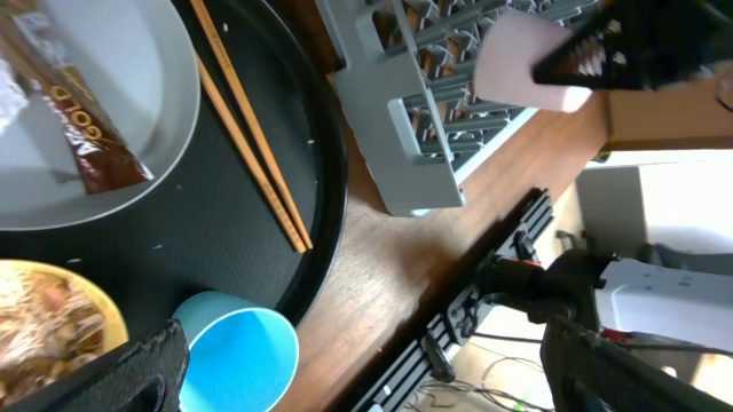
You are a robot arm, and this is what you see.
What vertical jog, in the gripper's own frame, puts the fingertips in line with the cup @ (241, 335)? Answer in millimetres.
The up/down move of the end effector in its own frame that lines it up with the cup @ (241, 335) is 139 mm down.
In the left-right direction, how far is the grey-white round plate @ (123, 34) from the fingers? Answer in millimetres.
For the grey-white round plate @ (123, 34): 164 mm to the left.
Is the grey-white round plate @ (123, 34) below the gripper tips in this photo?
No.
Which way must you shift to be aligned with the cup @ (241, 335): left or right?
From what I can see, left.
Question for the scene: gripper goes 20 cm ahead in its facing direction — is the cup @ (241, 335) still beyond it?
No.
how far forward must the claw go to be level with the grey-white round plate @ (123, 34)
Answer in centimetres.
Approximately 20.2 cm.
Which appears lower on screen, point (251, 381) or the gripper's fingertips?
Point (251, 381) is lower in the photo.
